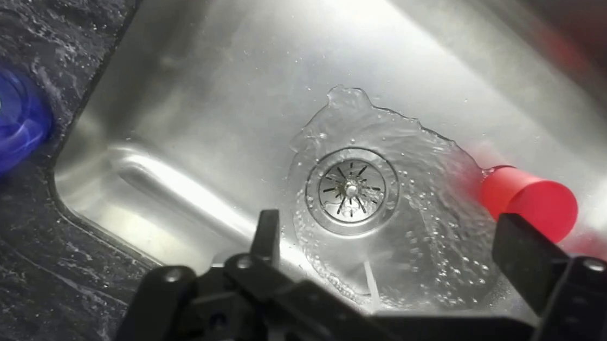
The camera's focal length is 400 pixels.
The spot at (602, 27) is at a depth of 329 mm.
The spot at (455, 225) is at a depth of 486 mm.
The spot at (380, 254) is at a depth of 499 mm.
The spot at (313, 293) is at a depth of 94 mm.
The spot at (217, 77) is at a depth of 434 mm.
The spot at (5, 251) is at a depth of 346 mm.
